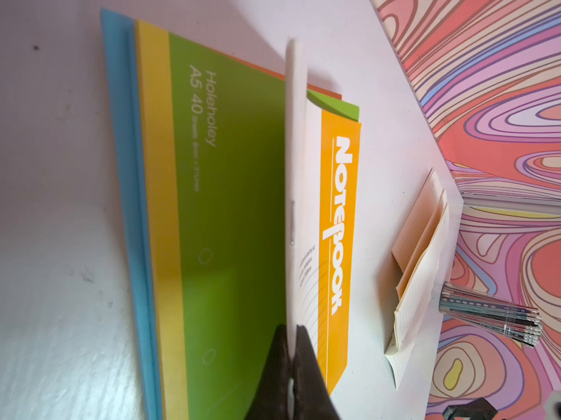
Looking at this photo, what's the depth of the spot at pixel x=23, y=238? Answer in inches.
3.3 in

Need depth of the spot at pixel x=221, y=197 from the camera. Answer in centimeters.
10.7 cm

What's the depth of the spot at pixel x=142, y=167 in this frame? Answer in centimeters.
8.8 cm

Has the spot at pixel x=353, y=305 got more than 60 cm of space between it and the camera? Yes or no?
no

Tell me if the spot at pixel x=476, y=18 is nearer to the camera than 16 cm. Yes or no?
no

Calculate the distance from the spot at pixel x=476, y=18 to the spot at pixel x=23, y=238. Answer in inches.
15.6 in

